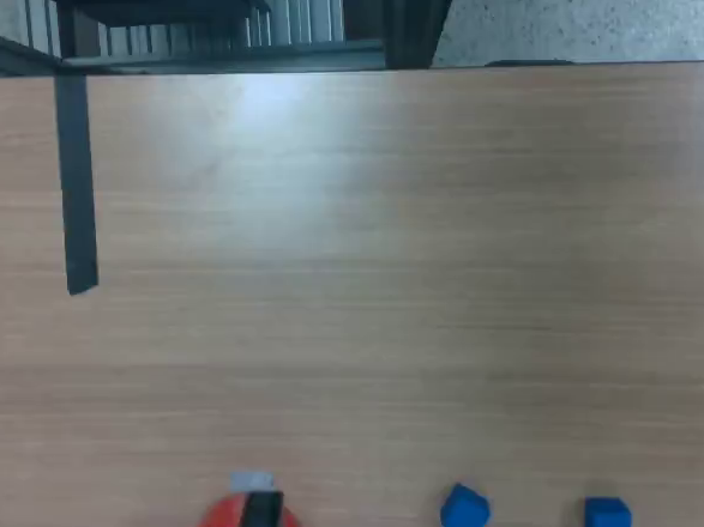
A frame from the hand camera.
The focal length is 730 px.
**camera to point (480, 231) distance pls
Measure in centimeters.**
Roughly 51.8cm.

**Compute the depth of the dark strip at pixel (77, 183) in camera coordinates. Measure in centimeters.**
53.0cm or so.

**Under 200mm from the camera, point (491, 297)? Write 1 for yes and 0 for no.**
0

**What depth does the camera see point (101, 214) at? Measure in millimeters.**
Roughly 532mm from the viewpoint.

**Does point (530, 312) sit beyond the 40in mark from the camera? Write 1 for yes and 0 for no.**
0

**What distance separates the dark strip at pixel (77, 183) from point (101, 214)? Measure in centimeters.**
They're about 2.8cm apart.

